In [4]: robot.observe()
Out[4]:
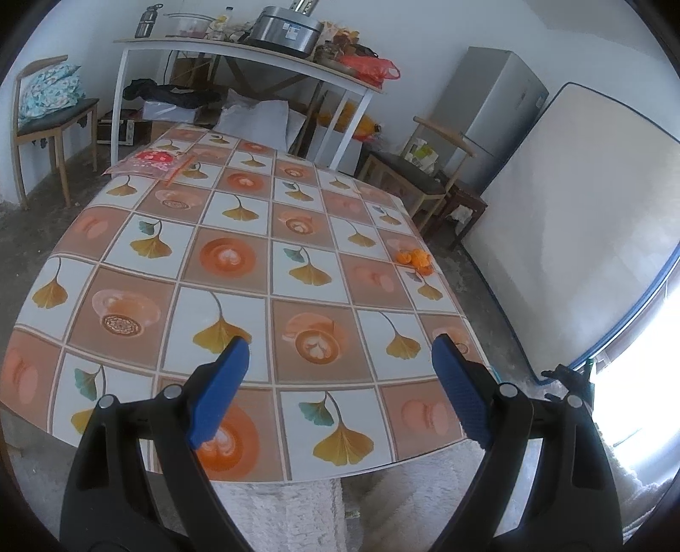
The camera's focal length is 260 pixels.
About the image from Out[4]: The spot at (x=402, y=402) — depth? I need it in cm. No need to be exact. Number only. 23
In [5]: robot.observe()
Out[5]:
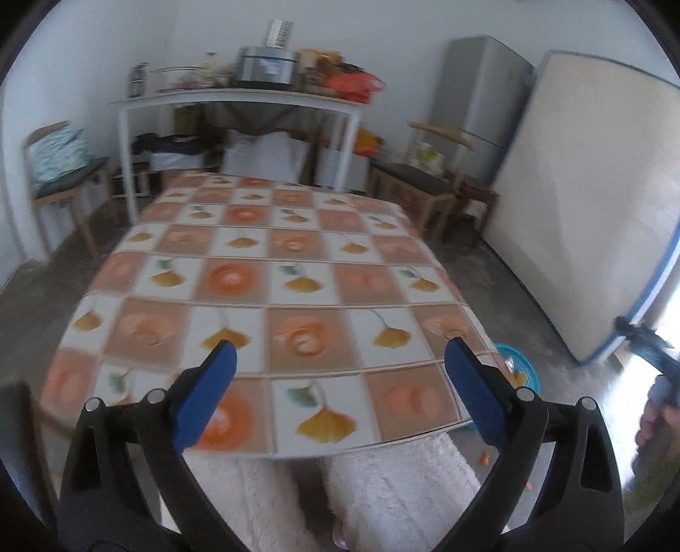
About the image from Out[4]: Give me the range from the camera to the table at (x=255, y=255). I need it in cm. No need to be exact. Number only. 30
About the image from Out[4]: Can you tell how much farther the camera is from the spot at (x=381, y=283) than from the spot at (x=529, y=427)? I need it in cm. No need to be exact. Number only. 31
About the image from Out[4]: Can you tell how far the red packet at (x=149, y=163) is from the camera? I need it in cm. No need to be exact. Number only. 30
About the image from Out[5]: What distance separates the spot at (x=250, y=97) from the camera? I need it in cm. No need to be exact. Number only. 83
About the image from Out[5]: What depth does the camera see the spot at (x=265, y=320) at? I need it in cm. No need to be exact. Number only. 29
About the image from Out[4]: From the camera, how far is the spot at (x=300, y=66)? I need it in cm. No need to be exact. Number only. 74
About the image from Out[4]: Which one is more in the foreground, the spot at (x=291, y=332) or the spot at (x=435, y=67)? spot at (x=291, y=332)
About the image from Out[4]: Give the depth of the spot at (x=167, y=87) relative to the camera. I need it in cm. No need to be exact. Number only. 83
